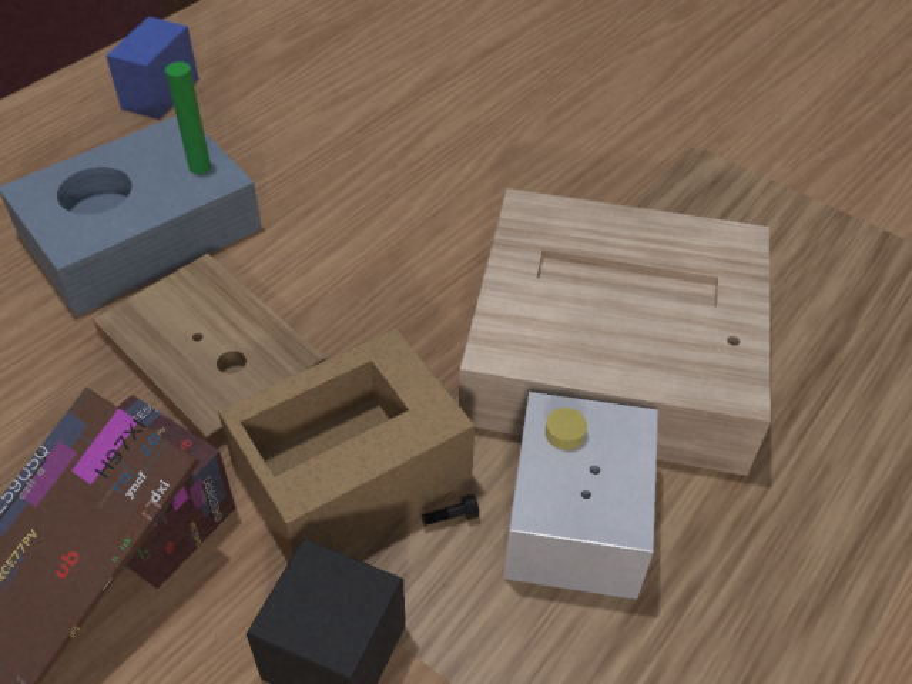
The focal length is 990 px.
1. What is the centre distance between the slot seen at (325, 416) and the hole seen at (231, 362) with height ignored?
8.1 cm
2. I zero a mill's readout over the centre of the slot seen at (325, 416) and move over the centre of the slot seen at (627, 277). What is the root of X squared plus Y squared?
17.2 cm
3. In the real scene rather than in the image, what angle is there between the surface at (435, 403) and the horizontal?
0°
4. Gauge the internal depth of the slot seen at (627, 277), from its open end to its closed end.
0.6 cm
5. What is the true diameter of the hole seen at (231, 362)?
1.5 cm
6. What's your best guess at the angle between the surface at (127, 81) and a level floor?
90°
